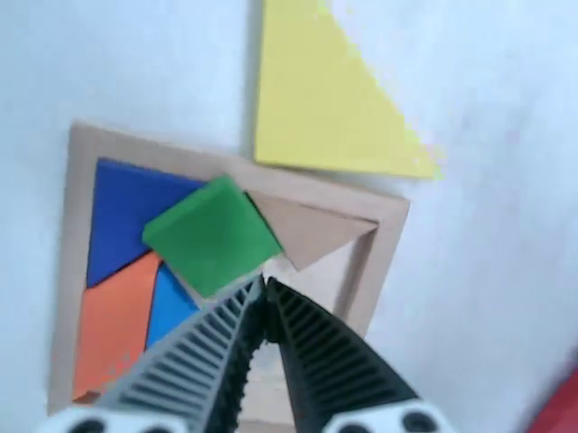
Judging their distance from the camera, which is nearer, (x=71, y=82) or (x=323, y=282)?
(x=71, y=82)

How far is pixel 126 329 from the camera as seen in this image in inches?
6.08

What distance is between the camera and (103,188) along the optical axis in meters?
0.138

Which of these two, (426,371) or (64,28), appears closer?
(64,28)

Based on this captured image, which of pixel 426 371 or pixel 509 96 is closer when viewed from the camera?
pixel 509 96

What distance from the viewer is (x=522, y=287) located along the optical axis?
16.1 centimetres

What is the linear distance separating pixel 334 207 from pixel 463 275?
61 mm

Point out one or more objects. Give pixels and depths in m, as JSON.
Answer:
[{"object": "green square", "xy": [213, 236], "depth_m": 0.140}, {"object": "square wooden tray", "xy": [391, 219], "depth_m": 0.145}, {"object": "yellow triangle", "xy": [321, 99], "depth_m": 0.133}]

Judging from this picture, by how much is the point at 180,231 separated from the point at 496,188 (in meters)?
0.113

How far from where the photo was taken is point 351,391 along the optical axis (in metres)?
0.087

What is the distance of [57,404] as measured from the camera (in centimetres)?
16.6

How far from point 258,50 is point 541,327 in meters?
0.151

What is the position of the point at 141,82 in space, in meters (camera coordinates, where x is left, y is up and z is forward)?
(0.045, 0.042, 0.134)

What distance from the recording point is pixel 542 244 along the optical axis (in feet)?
0.512

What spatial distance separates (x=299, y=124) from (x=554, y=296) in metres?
0.121

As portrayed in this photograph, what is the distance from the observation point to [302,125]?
0.443 feet

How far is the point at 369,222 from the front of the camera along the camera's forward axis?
14.6cm

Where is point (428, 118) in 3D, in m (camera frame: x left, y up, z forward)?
(-0.051, 0.032, 0.141)
